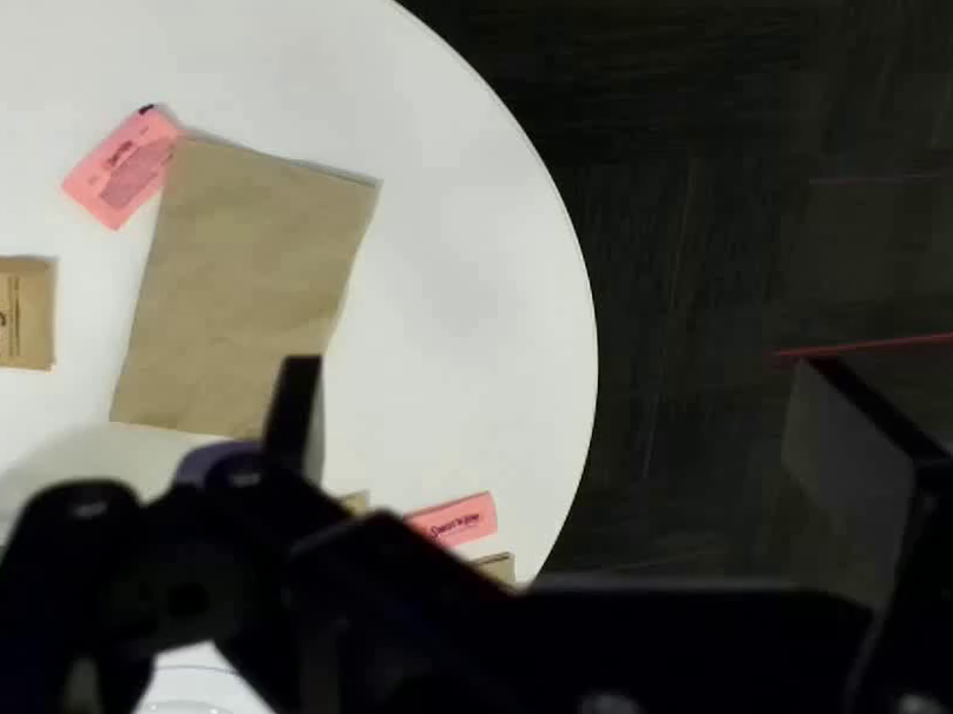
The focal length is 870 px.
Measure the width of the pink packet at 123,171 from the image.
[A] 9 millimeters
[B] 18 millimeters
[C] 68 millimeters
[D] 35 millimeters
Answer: D
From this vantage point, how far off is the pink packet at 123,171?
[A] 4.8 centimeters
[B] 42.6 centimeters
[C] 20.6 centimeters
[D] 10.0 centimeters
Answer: B
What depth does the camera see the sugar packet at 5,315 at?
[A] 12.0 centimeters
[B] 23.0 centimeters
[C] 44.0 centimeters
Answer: C
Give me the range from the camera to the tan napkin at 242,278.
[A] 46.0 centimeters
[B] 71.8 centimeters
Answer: A
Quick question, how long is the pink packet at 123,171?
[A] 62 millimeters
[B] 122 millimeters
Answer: A
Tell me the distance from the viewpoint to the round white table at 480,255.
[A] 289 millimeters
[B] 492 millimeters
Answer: B
